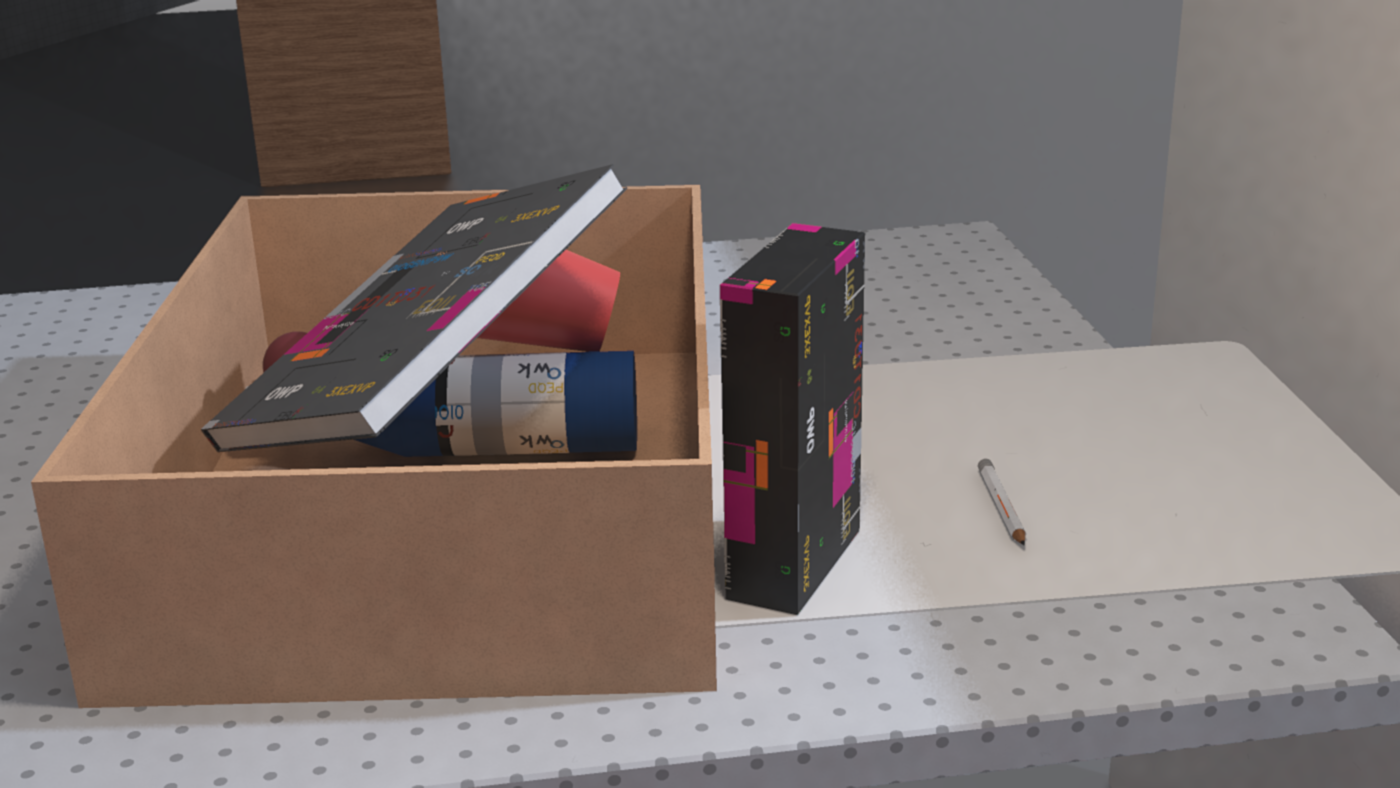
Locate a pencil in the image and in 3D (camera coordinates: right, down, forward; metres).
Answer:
(1002,500), at (0.168, 0.059, 0.945)

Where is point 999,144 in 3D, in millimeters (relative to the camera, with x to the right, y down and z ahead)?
(642, -535, 3655)

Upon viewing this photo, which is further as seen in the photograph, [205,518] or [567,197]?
[567,197]

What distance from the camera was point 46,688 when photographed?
0.817 meters

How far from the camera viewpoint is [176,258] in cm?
312.2

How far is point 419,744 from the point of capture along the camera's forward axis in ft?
2.524

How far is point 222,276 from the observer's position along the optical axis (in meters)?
1.046

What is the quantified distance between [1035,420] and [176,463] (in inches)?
20.07

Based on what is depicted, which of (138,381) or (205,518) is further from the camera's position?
(138,381)

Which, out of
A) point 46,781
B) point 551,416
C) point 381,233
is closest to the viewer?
point 46,781

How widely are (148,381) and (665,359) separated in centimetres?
36.7

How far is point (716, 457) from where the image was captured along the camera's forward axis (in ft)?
3.341

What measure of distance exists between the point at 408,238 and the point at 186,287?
0.186 m

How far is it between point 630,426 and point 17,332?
512 millimetres

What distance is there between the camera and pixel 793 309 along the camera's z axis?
788 mm

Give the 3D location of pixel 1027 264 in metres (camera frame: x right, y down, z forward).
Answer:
(0.251, -0.099, 1.306)

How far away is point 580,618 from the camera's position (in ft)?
2.572

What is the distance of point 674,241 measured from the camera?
3.691 ft

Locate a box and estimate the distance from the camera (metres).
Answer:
(791, 413), 0.811 metres
